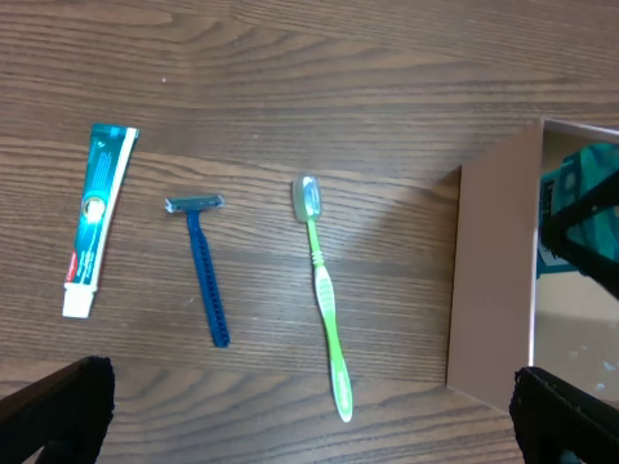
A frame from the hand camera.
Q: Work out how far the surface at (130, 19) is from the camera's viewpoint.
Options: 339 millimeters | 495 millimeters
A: 339 millimeters
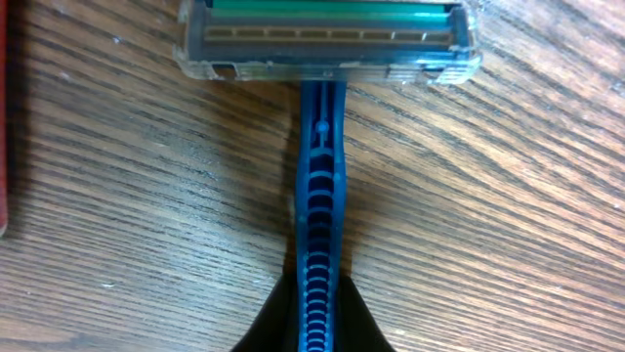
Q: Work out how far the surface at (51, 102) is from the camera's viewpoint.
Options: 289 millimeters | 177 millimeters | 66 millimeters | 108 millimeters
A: 66 millimeters
